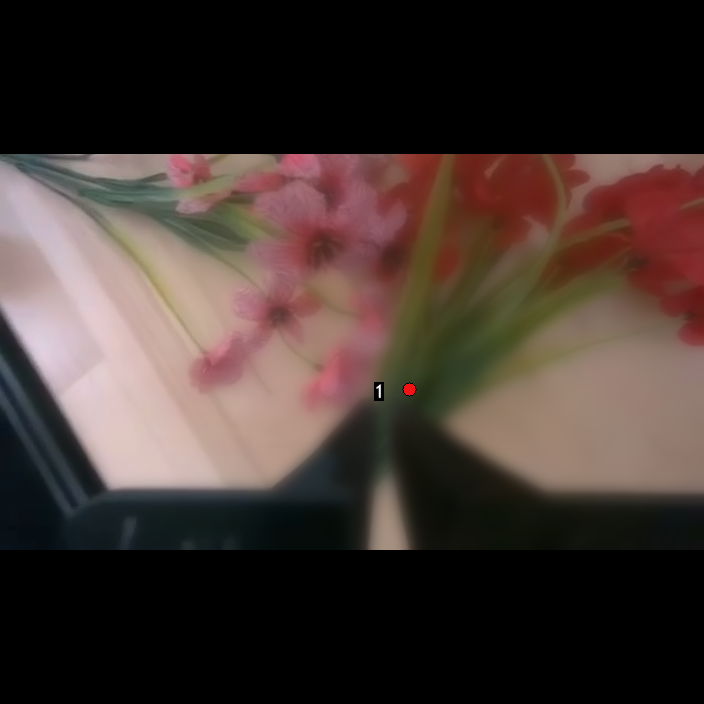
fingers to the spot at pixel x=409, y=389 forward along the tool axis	4.5 cm
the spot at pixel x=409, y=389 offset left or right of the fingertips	right: 1.5 cm
